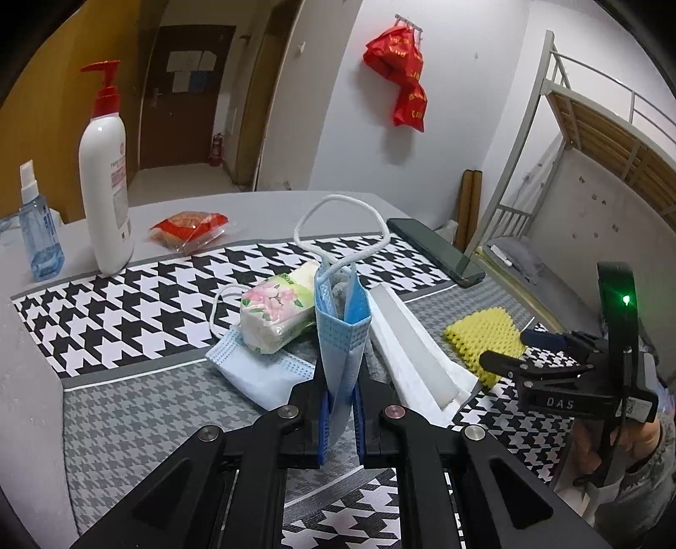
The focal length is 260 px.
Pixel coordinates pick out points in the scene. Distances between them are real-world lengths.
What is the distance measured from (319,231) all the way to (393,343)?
0.662ft

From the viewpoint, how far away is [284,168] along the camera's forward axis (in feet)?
4.692

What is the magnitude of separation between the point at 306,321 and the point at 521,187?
2.296 m

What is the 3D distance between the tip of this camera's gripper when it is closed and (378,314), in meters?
0.060

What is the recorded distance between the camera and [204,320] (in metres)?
0.176

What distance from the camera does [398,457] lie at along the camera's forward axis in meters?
0.062

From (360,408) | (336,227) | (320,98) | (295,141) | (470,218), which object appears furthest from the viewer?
(470,218)

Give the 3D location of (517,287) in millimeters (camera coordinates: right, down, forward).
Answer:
(900, -34, 1103)

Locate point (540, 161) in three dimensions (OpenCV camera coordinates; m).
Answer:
(1.609, -1.063, 1.424)

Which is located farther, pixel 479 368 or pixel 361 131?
pixel 361 131

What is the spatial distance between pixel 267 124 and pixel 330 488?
6.675 feet

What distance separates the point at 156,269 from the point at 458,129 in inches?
78.14

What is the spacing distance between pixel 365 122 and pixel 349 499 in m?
1.423

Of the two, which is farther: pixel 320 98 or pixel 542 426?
pixel 320 98

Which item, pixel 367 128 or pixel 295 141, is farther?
pixel 295 141

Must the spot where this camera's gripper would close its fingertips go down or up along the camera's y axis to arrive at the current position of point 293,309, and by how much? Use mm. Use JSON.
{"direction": "up", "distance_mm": 25}

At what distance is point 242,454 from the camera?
2.39 inches

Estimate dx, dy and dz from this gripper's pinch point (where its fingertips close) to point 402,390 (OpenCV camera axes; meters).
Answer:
(0.038, 0.025, 0.019)

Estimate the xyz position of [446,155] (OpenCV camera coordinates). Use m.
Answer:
(0.766, -0.995, 1.568)

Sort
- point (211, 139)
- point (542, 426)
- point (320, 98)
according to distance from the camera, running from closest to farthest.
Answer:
1. point (542, 426)
2. point (320, 98)
3. point (211, 139)

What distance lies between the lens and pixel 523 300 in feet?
3.429

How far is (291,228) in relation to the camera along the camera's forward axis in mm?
315

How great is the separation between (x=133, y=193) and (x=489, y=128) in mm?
3384

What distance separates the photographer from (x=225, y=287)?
0.208 m

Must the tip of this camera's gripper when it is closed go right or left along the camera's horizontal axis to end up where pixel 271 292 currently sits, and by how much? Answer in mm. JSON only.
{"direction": "left", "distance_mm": 42}

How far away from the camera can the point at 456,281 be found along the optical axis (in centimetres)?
31.4

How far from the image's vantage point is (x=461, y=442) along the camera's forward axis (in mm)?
60
